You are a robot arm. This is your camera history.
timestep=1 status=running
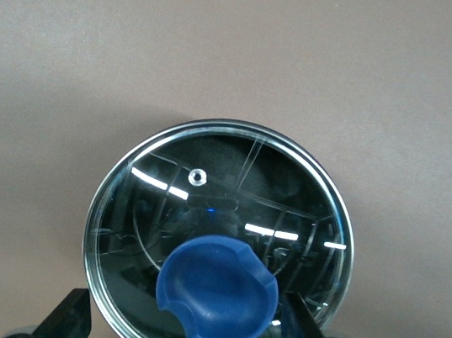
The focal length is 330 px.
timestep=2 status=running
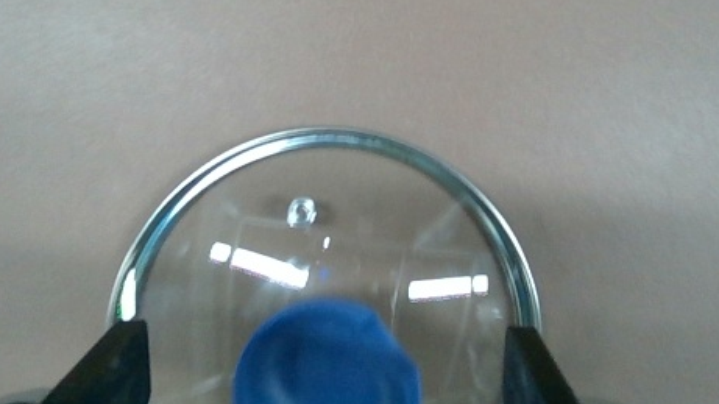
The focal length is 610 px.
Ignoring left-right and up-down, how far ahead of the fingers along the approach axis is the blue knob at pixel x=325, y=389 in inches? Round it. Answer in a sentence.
Only counting the approach direction, the blue knob at pixel x=325, y=389 is forward of the fingertip plane by 1 inch.
